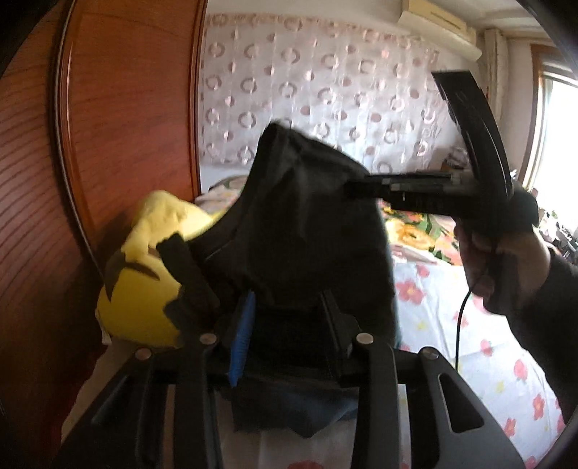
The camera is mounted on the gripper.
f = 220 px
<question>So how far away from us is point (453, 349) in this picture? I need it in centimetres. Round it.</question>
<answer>The depth is 20 centimetres.</answer>
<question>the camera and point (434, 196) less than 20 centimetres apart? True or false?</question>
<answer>true</answer>
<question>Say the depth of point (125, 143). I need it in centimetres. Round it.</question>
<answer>I'd say 47 centimetres.</answer>
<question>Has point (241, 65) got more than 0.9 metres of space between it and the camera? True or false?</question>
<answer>true</answer>
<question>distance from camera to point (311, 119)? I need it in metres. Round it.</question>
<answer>It's about 1.67 metres away.</answer>
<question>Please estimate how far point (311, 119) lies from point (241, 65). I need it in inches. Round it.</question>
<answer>Approximately 30 inches.</answer>
